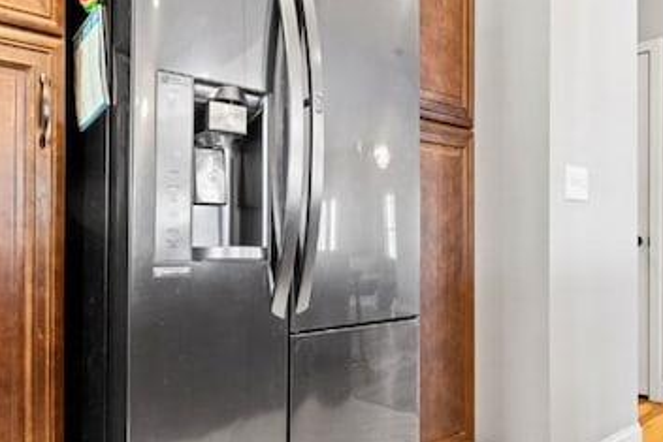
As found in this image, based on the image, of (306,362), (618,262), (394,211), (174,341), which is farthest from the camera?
(618,262)

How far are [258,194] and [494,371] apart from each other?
53.1 inches

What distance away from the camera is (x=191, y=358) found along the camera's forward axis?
43.3 inches

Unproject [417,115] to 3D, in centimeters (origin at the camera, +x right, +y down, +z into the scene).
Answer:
(22, -28, 164)

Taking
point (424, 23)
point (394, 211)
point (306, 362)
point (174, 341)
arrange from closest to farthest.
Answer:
point (174, 341)
point (306, 362)
point (394, 211)
point (424, 23)

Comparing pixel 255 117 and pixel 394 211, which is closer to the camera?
pixel 255 117

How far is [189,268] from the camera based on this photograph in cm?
111

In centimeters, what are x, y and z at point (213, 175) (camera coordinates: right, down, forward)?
(-25, -9, 121)

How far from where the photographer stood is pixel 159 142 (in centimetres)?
108

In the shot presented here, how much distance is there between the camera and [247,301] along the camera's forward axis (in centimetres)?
119

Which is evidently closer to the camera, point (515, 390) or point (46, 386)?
point (46, 386)

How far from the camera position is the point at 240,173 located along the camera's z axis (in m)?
1.28

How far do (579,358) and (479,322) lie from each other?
350mm

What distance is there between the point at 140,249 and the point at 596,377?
191 centimetres

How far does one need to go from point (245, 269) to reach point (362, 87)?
55 centimetres

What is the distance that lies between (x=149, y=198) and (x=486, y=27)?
5.38ft

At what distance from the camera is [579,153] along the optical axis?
7.37 ft

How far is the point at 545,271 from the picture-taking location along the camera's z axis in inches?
82.4

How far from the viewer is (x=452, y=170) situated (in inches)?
86.5

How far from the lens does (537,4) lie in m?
2.15

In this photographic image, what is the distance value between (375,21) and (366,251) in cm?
57

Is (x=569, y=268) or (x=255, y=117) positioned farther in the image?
(x=569, y=268)

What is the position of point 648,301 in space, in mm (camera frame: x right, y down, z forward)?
(1680, 446, 3472)
